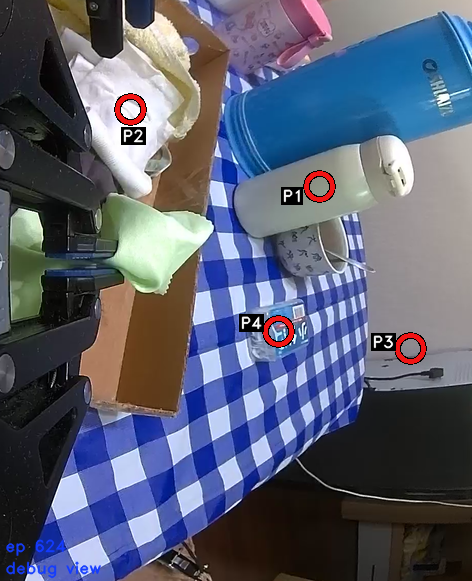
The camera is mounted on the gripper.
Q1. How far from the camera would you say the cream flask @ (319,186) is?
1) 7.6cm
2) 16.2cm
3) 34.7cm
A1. 3

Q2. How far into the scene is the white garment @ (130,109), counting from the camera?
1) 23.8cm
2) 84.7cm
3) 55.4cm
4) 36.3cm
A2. 1

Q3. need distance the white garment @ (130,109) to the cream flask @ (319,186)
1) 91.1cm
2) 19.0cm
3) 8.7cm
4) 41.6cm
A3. 2

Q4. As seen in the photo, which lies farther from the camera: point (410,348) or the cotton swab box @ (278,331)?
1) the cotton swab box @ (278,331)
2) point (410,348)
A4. 2

